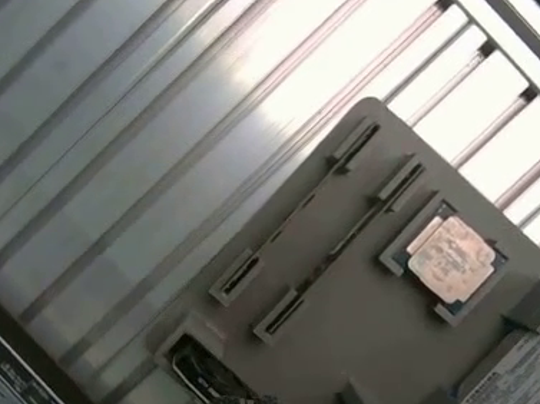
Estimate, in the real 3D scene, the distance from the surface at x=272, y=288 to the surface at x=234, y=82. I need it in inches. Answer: About 5.3 in.
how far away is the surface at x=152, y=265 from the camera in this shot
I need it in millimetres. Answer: Depth: 362 mm.
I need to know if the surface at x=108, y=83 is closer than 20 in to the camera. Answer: Yep.
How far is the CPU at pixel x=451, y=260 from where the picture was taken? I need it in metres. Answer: Close to 0.353 m.
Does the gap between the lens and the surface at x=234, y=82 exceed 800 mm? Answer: Nope.
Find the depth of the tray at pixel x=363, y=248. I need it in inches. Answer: Maybe 14.2 in.
